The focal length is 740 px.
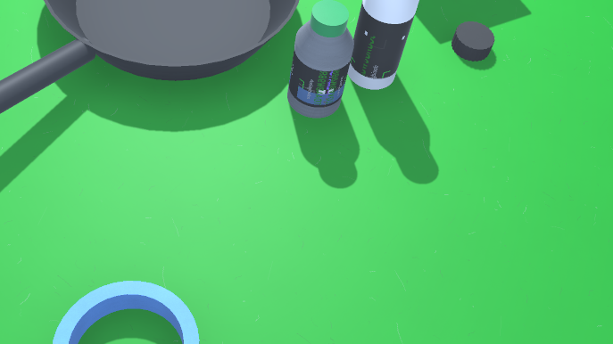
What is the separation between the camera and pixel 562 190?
649mm

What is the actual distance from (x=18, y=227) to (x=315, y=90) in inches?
10.33

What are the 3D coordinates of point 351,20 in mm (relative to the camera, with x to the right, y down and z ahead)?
(45, -153, 740)

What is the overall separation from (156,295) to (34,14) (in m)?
0.33

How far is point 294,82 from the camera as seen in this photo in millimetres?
640

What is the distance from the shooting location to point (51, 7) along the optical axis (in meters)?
0.64

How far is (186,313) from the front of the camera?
51.7cm

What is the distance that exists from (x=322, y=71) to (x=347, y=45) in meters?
0.03

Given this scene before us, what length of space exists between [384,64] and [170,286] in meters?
0.27

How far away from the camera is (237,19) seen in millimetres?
716

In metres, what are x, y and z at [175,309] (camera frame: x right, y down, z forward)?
(-0.091, 0.096, 0.517)

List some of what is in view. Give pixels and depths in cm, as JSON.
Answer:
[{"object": "pan", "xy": [143, 15], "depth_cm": 70.4}, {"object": "cap", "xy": [473, 41], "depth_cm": 71.9}, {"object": "bottle", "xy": [320, 61], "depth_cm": 60.2}]

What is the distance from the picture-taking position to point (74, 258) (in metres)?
0.56

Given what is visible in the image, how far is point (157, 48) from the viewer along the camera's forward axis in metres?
0.68

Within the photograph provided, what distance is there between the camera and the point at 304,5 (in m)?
0.74
